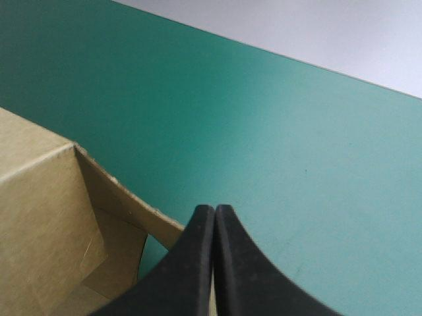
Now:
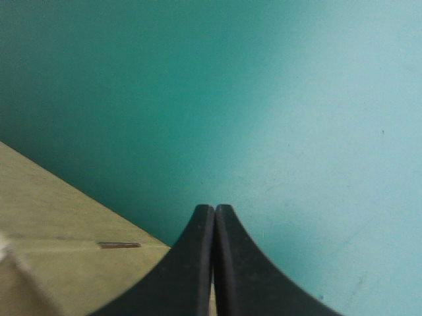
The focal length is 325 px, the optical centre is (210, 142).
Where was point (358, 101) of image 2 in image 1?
[289, 151]
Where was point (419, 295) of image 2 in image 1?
[337, 277]
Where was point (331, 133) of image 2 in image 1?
[274, 171]
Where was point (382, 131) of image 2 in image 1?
[306, 170]
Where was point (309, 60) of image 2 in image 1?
[257, 125]
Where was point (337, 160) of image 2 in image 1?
[278, 188]
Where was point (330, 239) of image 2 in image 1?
[276, 242]
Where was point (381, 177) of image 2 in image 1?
[307, 199]
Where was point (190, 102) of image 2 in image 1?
[174, 150]
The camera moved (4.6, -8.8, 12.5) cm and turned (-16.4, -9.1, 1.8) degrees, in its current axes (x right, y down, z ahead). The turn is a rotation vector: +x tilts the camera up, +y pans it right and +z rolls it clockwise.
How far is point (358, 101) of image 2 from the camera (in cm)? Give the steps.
Match in image 1: (289, 151)
Lens distortion: small
Corrected for the turn = (289, 151) rotated by (16.4, 9.1, -1.8) degrees = (349, 50)
Parallax in y = 50 - 101 = -51 px
Pixels from centre = 50 - 142 = -92 px
Depth = (focal length · move down - pixels from centre · move ahead) / parallax = (325 · (-8.8) - (-92) · 12.5) / (-51) = (-2860 - (-1150)) / (-51) = -1710 / (-51) = 33.5 cm
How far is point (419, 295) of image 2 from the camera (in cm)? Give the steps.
Match in image 1: (337, 277)
Lens distortion: small
Corrected for the turn = (337, 277) rotated by (16.4, 9.1, -1.8) degrees = (392, 178)
Parallax in y = 178 - 295 = -117 px
Pixels from centre = 178 - 142 = 36 px
Depth = (focal length · move down - pixels from centre · move ahead) / parallax = (325 · (-8.8) - 36 · 12.5) / (-117) = (-2860 - 450) / (-117) = -3310 / (-117) = 28.3 cm
